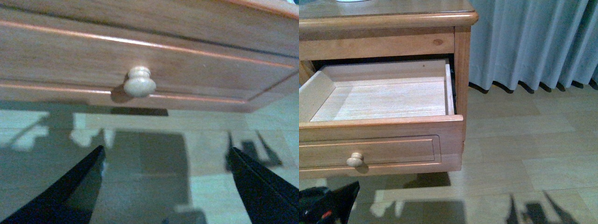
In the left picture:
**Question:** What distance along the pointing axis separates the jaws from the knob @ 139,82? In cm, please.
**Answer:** 4.5cm or so.

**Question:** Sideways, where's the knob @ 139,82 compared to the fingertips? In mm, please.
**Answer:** Around 16mm left.

